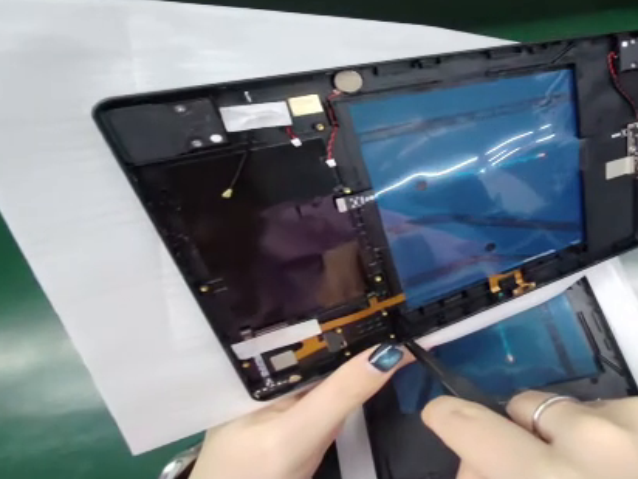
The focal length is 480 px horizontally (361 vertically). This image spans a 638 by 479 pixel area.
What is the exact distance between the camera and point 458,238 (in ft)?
0.680

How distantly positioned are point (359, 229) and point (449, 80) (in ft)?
0.280

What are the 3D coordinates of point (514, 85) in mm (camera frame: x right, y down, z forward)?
(79, -85, 179)

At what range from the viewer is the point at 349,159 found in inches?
6.99

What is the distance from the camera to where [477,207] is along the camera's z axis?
0.202m

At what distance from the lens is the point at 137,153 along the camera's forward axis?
6.18 inches

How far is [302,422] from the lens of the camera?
0.666 ft

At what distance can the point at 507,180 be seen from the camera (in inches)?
7.85

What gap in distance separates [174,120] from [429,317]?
14.9cm

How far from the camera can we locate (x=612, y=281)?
10.89 inches

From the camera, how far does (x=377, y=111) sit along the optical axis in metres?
0.170

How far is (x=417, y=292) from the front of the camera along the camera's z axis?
0.709 feet

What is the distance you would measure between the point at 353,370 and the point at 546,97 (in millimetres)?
173

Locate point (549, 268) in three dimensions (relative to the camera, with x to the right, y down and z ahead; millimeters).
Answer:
(118, 22, 234)

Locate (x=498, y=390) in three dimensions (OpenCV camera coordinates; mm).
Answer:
(105, 117, 282)
